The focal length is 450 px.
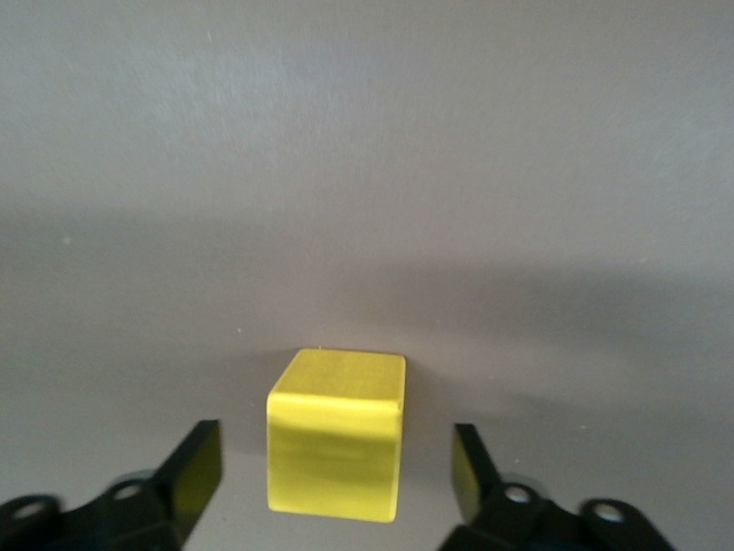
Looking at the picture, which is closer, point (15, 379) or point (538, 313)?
point (538, 313)

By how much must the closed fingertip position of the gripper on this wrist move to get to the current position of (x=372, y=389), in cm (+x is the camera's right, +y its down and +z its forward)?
(1.2, -1.8, 0.3)

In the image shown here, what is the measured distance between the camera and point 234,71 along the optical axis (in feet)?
0.611

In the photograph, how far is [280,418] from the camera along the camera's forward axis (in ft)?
0.520

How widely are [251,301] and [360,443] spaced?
85mm

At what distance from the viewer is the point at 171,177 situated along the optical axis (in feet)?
0.647

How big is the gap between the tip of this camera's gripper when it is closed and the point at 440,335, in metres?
0.065

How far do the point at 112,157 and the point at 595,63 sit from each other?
0.208 meters

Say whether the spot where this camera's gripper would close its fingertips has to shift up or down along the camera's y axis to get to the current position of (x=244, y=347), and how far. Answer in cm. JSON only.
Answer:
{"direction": "up", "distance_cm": 2.7}

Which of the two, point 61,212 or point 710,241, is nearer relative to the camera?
point 710,241

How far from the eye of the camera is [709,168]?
176 millimetres

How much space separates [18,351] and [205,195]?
12.9 centimetres

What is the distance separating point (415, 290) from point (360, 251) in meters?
0.030

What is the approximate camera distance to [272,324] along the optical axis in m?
0.206

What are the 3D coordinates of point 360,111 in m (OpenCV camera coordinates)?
(-0.004, -0.069, 0.184)

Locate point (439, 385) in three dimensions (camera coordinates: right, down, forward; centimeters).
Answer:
(3.2, 4.9, 20.4)

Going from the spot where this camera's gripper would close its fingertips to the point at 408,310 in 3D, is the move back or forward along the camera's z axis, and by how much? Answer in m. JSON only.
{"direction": "forward", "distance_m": 0.035}

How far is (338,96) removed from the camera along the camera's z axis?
0.604 feet

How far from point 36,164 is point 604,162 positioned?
25.0 centimetres

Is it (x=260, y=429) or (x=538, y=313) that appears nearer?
(x=538, y=313)

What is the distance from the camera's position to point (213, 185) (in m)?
0.196

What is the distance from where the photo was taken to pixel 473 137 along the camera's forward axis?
0.598 ft

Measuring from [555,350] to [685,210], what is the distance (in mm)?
78

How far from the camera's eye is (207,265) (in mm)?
203

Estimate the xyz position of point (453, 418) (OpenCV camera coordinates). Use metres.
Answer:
(0.039, 0.066, 0.206)
